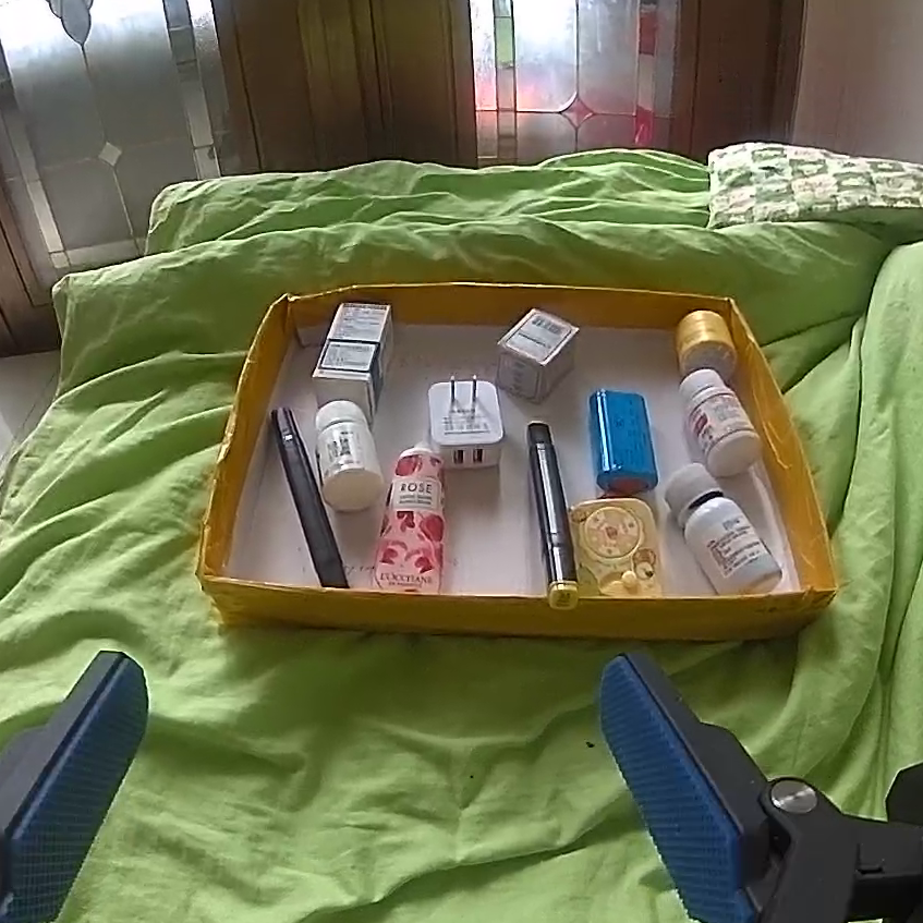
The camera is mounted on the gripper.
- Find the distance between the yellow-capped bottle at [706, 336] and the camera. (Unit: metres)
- 0.381 metres
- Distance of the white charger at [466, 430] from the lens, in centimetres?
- 36.6 centimetres
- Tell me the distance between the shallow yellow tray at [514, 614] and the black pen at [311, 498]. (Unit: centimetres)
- 13.0 centimetres
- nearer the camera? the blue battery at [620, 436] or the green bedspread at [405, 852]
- the green bedspread
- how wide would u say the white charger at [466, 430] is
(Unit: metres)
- 0.040 metres
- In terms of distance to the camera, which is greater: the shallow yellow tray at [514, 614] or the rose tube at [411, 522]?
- the rose tube
